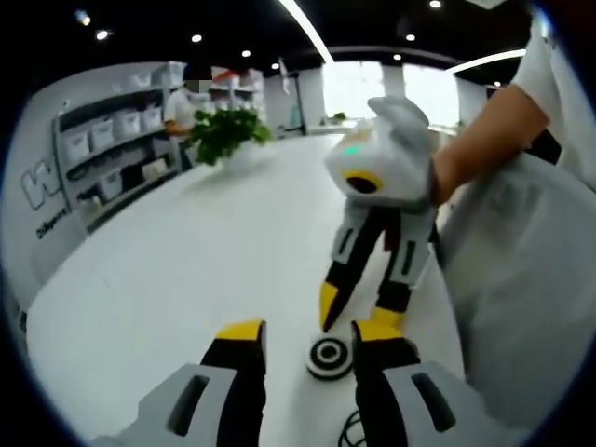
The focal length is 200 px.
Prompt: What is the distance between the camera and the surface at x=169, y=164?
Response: 2.175 m

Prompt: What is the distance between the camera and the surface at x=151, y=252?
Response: 0.328 m

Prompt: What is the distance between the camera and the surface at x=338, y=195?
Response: 0.453 m

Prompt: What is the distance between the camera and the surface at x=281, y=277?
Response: 0.249 m

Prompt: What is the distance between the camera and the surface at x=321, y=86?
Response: 3.942 m

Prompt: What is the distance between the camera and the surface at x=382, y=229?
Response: 0.183 m

